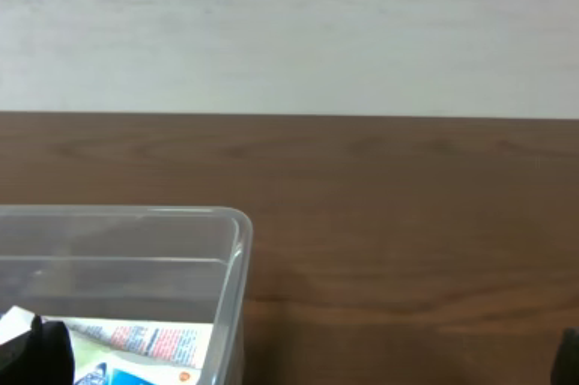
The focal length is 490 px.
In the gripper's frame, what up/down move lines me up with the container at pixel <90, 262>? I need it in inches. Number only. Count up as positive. -3.6
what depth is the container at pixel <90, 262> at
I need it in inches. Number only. 11.4
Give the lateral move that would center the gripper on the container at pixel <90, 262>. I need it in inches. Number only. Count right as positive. -5.2
